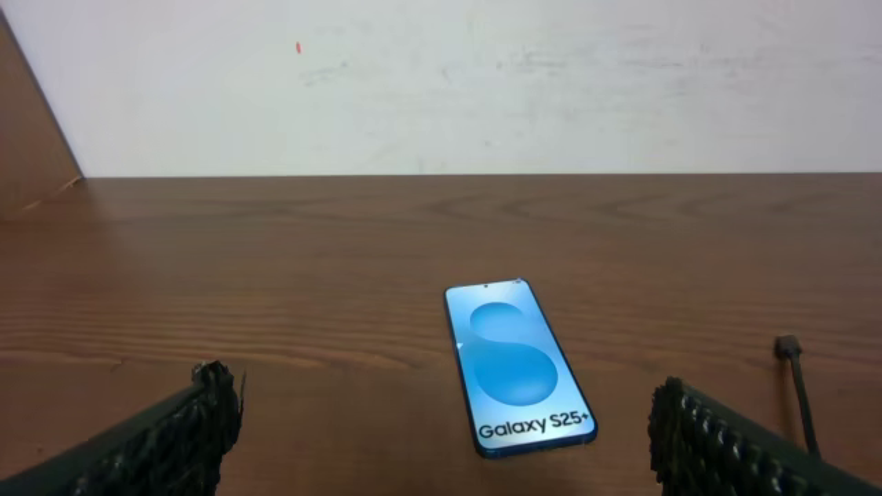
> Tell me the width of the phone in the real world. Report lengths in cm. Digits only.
7
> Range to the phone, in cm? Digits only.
27
